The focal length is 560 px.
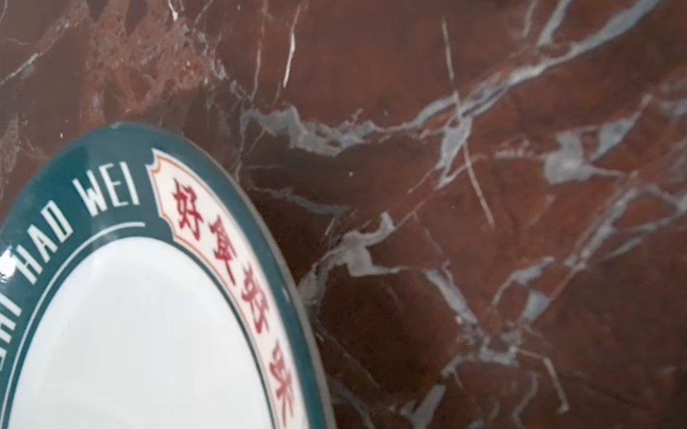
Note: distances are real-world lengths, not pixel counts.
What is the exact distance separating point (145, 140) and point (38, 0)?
0.170m

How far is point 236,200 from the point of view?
11.9cm

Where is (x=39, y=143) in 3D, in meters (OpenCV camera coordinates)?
(-0.136, -0.028, 0.244)

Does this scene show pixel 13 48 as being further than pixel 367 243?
Yes

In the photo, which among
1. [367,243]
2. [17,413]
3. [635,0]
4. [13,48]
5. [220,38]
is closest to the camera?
[635,0]

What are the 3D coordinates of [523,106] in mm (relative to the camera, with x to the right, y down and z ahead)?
(34, -19, 111)

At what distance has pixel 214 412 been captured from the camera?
138mm

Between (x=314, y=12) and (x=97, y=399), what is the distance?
128mm

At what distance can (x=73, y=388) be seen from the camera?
0.596ft

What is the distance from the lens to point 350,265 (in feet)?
0.422

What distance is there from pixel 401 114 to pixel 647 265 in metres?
0.058

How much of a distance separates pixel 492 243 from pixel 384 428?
42mm

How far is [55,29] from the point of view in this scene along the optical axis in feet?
0.824

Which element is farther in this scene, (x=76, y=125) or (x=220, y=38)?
(x=76, y=125)

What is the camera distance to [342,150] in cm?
13.6

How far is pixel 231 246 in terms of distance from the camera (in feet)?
0.416

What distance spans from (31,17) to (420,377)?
25.9cm

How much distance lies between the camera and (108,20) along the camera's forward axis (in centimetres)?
22.1

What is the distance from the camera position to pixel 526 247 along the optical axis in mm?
105

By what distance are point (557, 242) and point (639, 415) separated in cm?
2.9

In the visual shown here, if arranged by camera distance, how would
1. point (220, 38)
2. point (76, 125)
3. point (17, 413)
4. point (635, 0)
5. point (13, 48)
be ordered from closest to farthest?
1. point (635, 0)
2. point (220, 38)
3. point (17, 413)
4. point (76, 125)
5. point (13, 48)

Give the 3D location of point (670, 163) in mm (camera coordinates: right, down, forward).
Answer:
(52, -7, 94)

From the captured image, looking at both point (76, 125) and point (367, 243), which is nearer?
point (367, 243)
